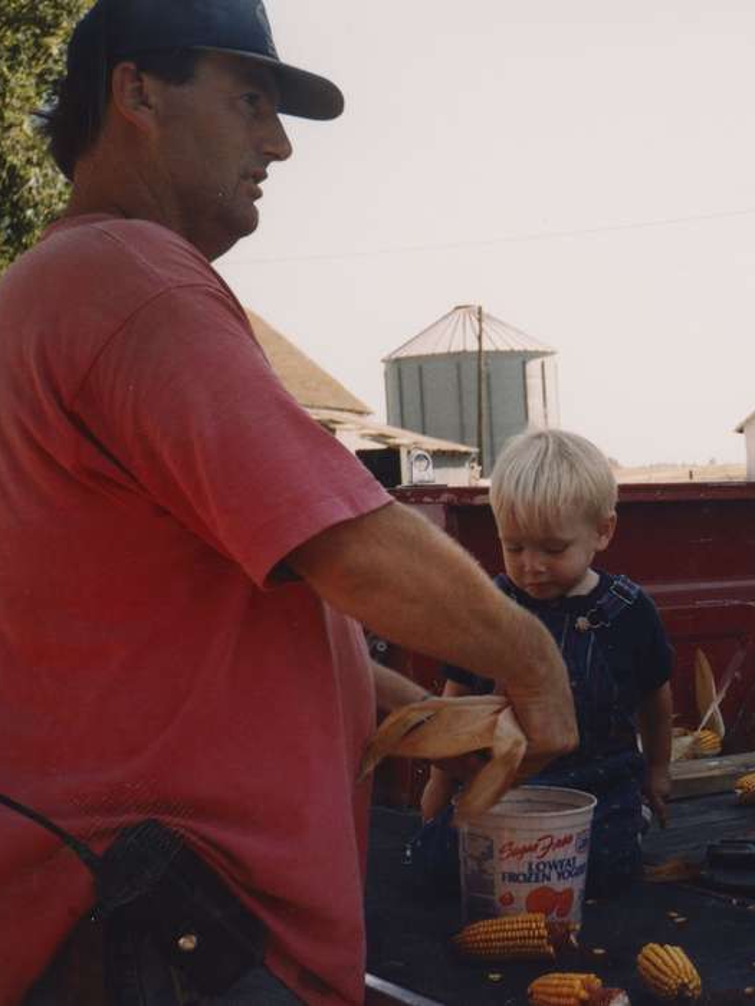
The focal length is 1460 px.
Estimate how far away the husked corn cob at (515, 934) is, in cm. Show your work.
Edges: (454, 938), (576, 936)
Physical size ≈ 21.2 cm
Size in pixels = √((576 - 454)² + (938 - 936)²) = 122 px
Distance from the camera = focal length · physical size / size in pixels = 1460 · 21.2 / 122 = 253.7 cm
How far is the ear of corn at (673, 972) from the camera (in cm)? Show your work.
Edges: (636, 972), (699, 972)
Physical size ≈ 10.2 cm
Size in pixels = 699 - 636 = 63 px
Distance from the camera = focal length · physical size / size in pixels = 1460 · 10.2 / 63 = 236.4 cm
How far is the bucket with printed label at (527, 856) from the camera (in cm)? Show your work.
Edges: (554, 786), (554, 923)
Physical size ≈ 25.4 cm
Size in pixels = 923 - 786 = 137 px
Distance from the camera = focal length · physical size / size in pixels = 1460 · 25.4 / 137 = 270.7 cm
